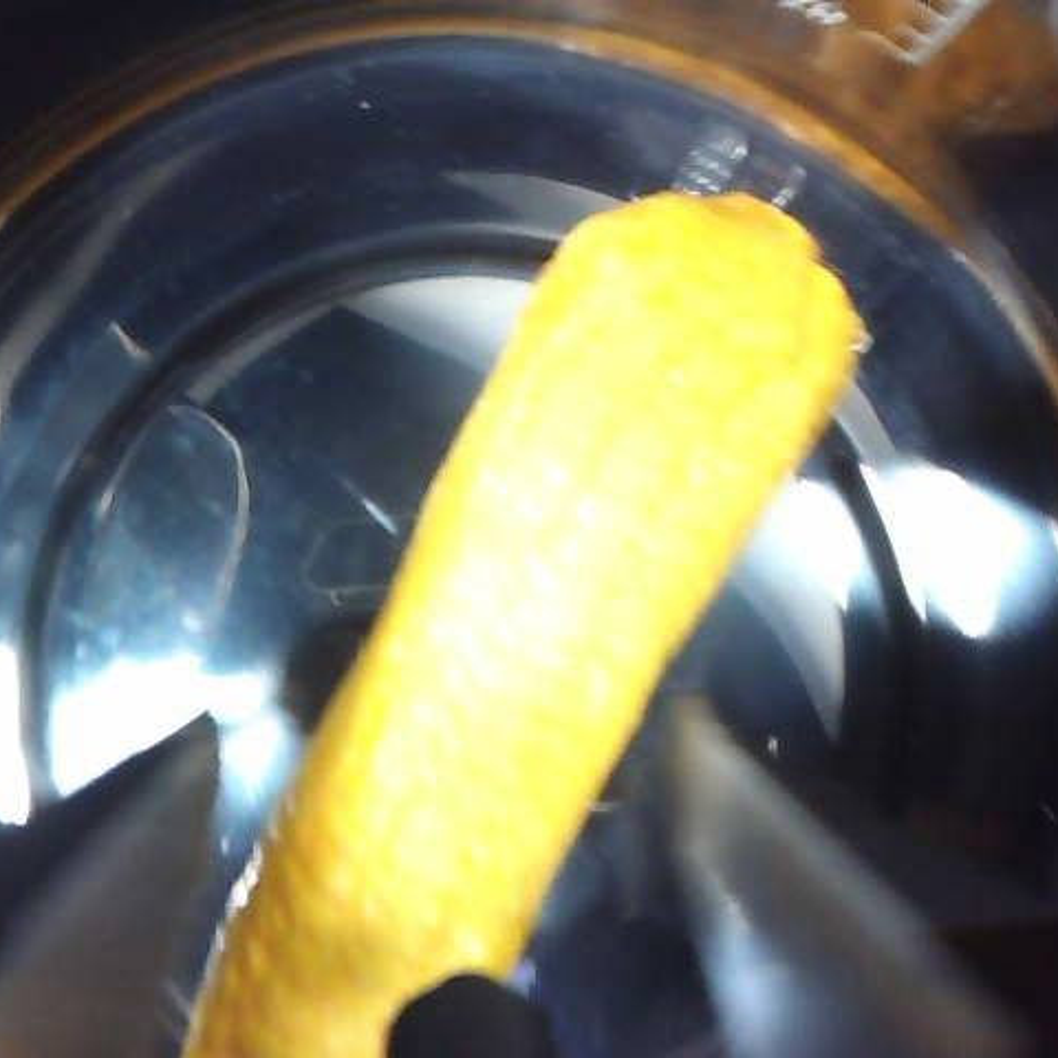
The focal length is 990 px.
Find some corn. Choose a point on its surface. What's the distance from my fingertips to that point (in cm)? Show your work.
Where the fingertips would meet: at (453, 717), depth ≈ 13.4 cm
Corn: at (558, 598), depth ≈ 10.8 cm
Forward = object depth − fingertip depth = 10.8 − 13.4 = -2.6 cm
Right of the fingertips ≈ 1.1 cm
Down from the fingertips ≈ -1.8 cm
Total distance = √(forward² + right² + down²) = √((-2.6)² + 1.1² + (-1.8)²) = 3.3 cm
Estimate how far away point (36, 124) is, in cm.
12.1
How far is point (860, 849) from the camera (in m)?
0.090
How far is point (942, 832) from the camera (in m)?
0.147
